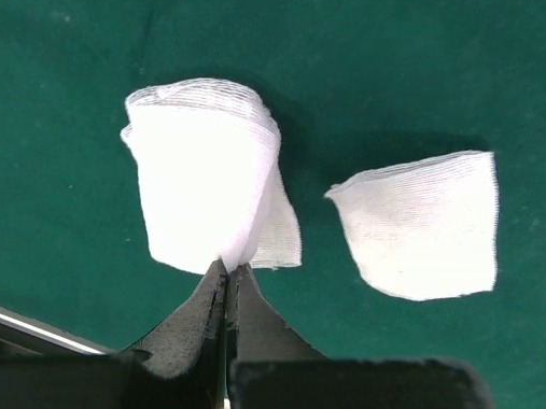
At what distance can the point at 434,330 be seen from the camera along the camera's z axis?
0.187 metres

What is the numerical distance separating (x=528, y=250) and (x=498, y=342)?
0.058 metres

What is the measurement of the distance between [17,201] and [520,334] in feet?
0.732

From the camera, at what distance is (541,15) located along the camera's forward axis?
0.099 metres

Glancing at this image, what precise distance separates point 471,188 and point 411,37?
50mm

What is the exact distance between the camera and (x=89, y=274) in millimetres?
209

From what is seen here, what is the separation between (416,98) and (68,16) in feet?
0.340

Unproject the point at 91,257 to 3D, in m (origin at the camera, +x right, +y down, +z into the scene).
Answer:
(-0.088, 0.026, 0.199)

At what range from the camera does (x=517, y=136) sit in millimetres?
120

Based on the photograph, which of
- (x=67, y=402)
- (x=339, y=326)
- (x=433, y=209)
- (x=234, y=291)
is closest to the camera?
(x=67, y=402)

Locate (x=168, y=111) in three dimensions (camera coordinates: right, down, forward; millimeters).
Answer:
(-30, -27, 120)

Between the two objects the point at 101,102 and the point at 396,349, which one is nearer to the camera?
the point at 101,102

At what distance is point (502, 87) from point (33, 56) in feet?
0.460

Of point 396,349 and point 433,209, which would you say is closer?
point 433,209

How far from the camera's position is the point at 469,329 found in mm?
182

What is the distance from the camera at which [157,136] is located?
124mm

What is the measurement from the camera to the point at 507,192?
0.433 ft

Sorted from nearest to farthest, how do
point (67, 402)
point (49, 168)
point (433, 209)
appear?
point (67, 402) < point (433, 209) < point (49, 168)

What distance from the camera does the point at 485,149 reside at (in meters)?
0.124

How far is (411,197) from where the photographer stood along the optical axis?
133 millimetres

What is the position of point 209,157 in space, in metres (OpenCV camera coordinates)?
(-0.019, -0.014, 0.123)

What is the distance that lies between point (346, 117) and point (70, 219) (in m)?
0.130

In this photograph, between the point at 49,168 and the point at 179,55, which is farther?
the point at 49,168
